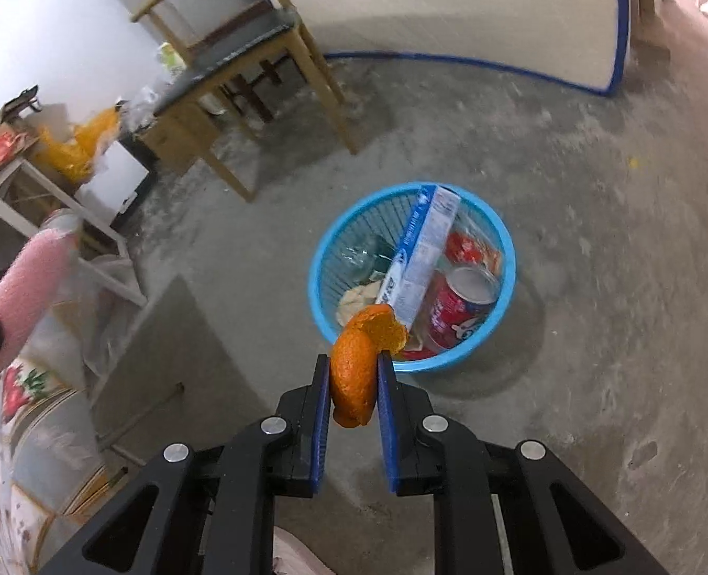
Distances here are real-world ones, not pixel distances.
Query: What's the as-the-crow-flies distance from pixel column 141, row 86 to pixel column 415, row 437? Roughly is fine. Don't use digits.
Result: ninety inches
Query: Can you estimate how far pixel column 154, row 360 is from pixel column 585, row 287? Roughly is fine. Don't use digits.
Result: forty-two inches
Query: Can you estimate how far pixel column 331, row 432 is from pixel column 220, row 440? Roughly is fine. Don't use digits.
Result: eleven inches
Query: farther from camera: pixel column 415, row 437 than pixel column 367, row 379?
Result: no
